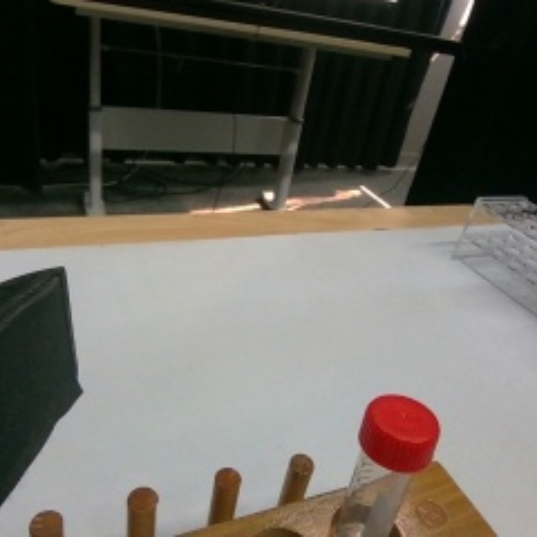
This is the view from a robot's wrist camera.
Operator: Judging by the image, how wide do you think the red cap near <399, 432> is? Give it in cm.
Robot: approx. 1.9 cm
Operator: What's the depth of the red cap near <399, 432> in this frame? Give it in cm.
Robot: approx. 13.1 cm
